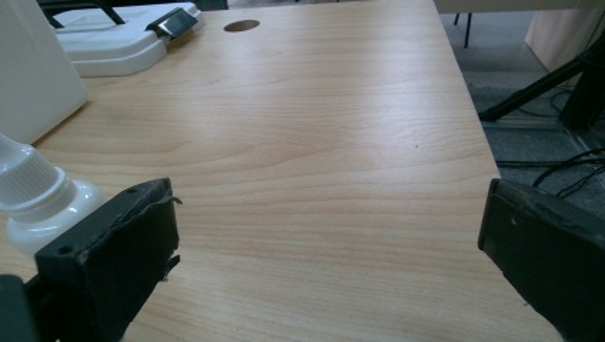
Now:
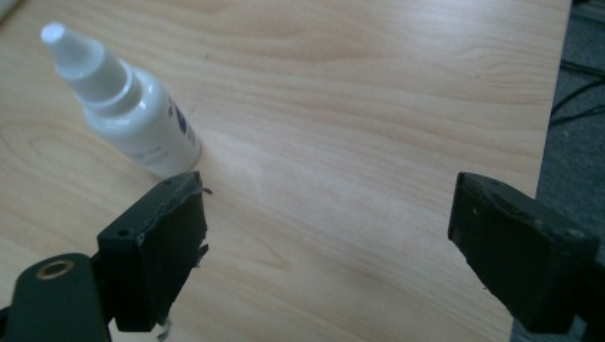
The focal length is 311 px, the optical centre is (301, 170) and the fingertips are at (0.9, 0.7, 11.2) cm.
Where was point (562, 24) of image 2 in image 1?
[468, 100]
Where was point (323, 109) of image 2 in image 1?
[279, 203]
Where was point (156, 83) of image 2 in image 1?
[95, 190]
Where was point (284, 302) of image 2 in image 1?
out of view
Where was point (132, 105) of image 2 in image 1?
[60, 208]
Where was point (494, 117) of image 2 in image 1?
[445, 173]
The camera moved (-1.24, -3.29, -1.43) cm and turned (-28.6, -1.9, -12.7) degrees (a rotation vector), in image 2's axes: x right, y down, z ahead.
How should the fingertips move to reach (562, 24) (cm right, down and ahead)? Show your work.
In image 1: (468, 100)
Lens distortion: small
Corrected for the turn = (468, 100) rotated by (28.6, 1.9, 12.7) degrees = (561, -47)
Parallax in y = -47 − 24 = -71 px
Pixels from centre = -47 − 170 = -217 px
Depth = (focal length × move down − pixels from centre × move ahead) / parallax = (311 × (-3.29) − (-217) × (-1.43)) / (-71) = (-1023.19 − 310.31) / (-71) = -1333.5 / (-71) = 18.8 cm
Right of the camera ≈ 15.9 cm
Down from the camera ≈ -8.9 cm
Offset = (right, down, depth) − fingertips = (15.9, -8.9, 18.8) − (0.9, 0.7, 11.2) = (15.0, -9.6, 7.6) cm
Between the fingers? no
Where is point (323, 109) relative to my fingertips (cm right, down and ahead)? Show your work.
In image 1: (279, 203)
Lens distortion: small
Corrected for the turn = (279, 203) rotated by (28.6, 1.9, 12.7) degrees = (299, 37)
Parallax in y = 37 − 109 = -72 px
Pixels from centre = 37 − 170 = -133 px
Depth = (focal length × move down − pixels from centre × move ahead) / parallax = (311 × (-3.29) − (-133) × (-1.43)) / (-72) = (-1023.19 − 190.19) / (-72) = -1213.38 / (-72) = 16.9 cm
Right of the camera = (x − centre x) × depth / focal length = (323 − 301) × 16.9 / 311 = 1.2 cm
Down from the camera = (y − centre y) × depth / focal length = (109 − 170) × 16.9 / 311 = -3.3 cm
Offset = (right, down, depth) − fingertips = (1.2, -3.3, 16.9) − (0.9, 0.7, 11.2) = (0.3, -4.0, 5.7) cm
Between the fingers? no
